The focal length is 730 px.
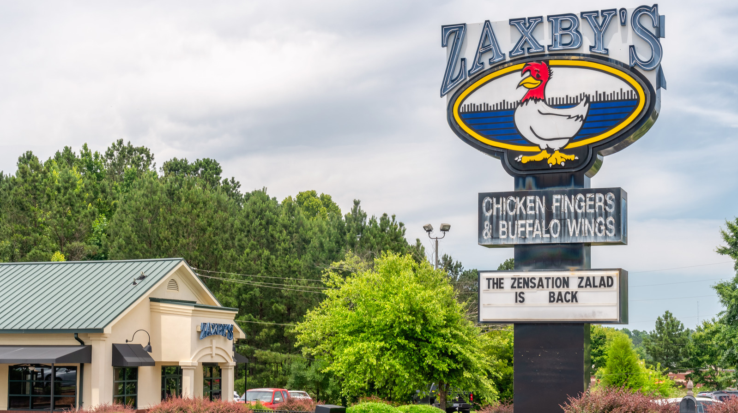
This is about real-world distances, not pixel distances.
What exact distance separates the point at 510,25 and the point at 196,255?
37039 mm

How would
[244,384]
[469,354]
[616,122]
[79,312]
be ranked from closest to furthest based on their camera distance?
1. [616,122]
2. [79,312]
3. [469,354]
4. [244,384]

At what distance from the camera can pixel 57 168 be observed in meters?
74.4

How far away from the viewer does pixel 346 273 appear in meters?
52.0

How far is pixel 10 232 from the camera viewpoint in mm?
57689

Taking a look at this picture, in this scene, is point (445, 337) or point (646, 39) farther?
point (445, 337)

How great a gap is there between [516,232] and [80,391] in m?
15.9

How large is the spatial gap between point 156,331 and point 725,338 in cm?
3216

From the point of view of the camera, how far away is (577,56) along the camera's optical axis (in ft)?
71.7

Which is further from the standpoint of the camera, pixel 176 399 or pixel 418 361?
pixel 418 361

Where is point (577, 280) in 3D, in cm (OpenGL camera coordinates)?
(584, -209, -2063)

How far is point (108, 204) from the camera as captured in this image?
231 ft

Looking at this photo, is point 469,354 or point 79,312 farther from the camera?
point 469,354

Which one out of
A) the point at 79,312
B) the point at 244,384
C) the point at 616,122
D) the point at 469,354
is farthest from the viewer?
the point at 244,384

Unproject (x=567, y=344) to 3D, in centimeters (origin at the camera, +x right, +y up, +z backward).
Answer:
(553, -385, -2049)

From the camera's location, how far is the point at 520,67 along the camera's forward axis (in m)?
22.5

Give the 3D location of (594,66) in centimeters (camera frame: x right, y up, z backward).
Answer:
(662, 413, -2159)

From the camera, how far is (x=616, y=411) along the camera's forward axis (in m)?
17.5

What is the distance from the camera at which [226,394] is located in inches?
1217

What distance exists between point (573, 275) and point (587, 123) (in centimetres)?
450

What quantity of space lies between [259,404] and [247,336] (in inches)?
877

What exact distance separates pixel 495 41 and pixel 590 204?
6.00 meters

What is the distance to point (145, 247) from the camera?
53.6 meters
